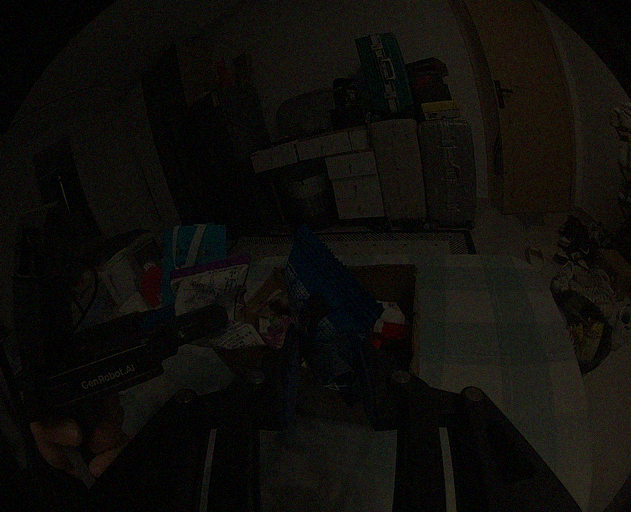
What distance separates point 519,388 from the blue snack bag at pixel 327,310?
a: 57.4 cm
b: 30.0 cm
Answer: b: 30.0 cm
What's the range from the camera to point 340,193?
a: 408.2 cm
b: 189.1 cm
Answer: b: 189.1 cm
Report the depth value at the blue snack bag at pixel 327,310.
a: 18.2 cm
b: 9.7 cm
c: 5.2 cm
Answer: b: 9.7 cm
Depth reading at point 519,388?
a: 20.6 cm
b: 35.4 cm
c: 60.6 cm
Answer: a: 20.6 cm
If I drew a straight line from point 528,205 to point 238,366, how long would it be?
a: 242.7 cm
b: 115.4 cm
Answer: a: 242.7 cm
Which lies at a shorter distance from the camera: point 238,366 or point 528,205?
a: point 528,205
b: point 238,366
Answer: b: point 238,366
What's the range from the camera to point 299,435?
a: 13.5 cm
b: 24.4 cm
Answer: b: 24.4 cm
